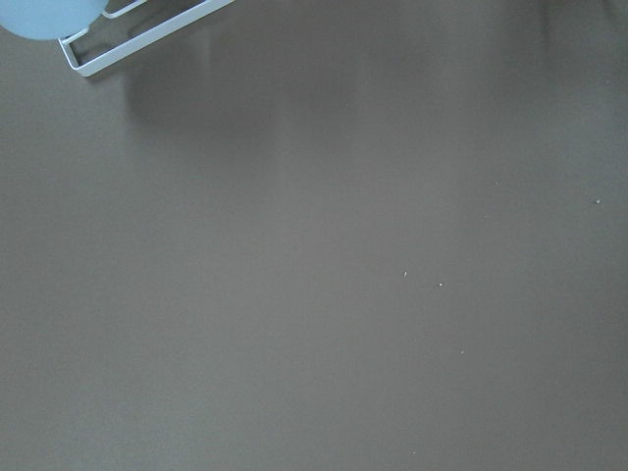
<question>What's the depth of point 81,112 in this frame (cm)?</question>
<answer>That's 36.0 cm.</answer>
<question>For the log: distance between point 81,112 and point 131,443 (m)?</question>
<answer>About 0.259 m, straight-line.</answer>
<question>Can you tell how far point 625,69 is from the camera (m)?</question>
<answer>That's 0.338 m.</answer>
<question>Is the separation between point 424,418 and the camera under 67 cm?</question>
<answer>Yes.</answer>
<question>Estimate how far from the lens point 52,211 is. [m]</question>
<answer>Roughly 0.358 m.</answer>
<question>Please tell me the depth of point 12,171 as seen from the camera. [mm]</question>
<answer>Depth: 361 mm.</answer>
